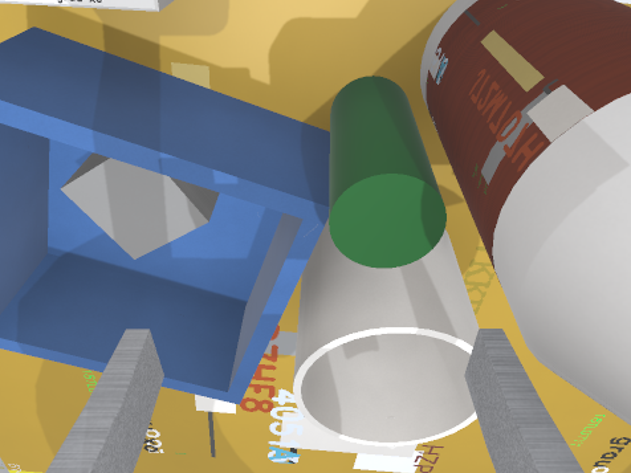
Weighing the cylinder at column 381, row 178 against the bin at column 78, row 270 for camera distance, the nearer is the cylinder.
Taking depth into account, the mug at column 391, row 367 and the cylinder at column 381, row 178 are 13.2 centimeters apart.
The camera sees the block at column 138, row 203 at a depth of 17.2 centimeters.
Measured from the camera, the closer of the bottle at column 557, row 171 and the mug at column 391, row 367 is the bottle.
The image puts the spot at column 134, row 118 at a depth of 15.1 centimeters.
